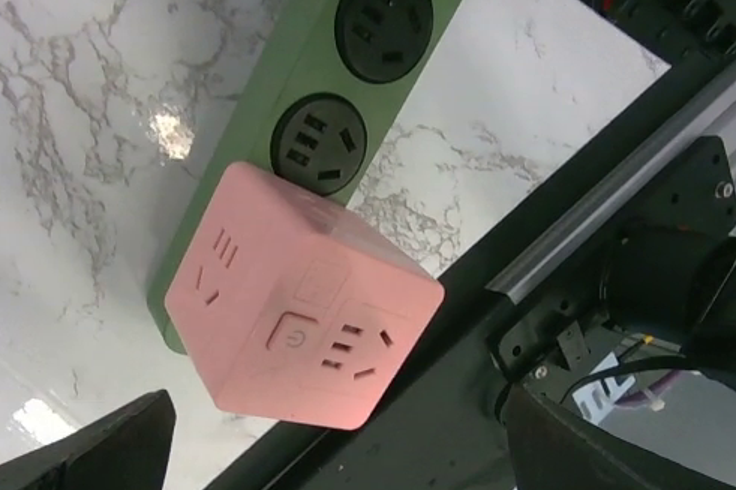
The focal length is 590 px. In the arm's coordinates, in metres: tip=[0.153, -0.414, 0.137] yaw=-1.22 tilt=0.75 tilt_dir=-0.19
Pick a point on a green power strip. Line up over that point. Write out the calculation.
Green power strip: pixel (302, 66)
Going straight down, the gripper lands at: (299, 376)
Error right in the picture ~ 0.018 m
Error up in the picture ~ 0.091 m
Picture right, in the arm's axes = (cos(yaw), sin(yaw)) = (cos(-1.22), sin(-1.22)) = (0.344, -0.939)
Picture up, in the arm's axes = (-sin(yaw), cos(yaw)) = (0.939, 0.344)
Move = error right * picture right + error up * picture up = 0.018 * (0.344, -0.939) + 0.091 * (0.939, 0.344) = (0.092, 0.014) m
New position = tip + move = (0.153, -0.414) + (0.092, 0.014) = (0.245, -0.400) m
Length of the move = sqrt(0.092**2 + 0.014**2) = 0.093 m
Lined up to begin with (within 0.02 m)? 0.093 >= 0.02, so no
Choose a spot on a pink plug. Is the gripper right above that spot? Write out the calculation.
Pink plug: pixel (299, 310)
Going straight down, the gripper lands at: (299, 376)
Error right in the picture ~ -0.002 m
Error up in the picture ~ 0.021 m
Picture right, in the arm's axes = (cos(yaw), sin(yaw)) = (cos(-1.22), sin(-1.22)) = (0.344, -0.939)
Picture up, in the arm's axes = (-sin(yaw), cos(yaw)) = (0.939, 0.344)
Move = error right * picture right + error up * picture up = -0.002 * (0.344, -0.939) + 0.021 * (0.939, 0.344) = (0.019, 0.009) m
New position = tip + move = (0.153, -0.414) + (0.019, 0.009) = (0.172, -0.405) m
Length of the move = sqrt(0.019**2 + 0.009**2) = 0.021 m
Lined up (within 0.02 m)? 0.021 >= 0.02, so no
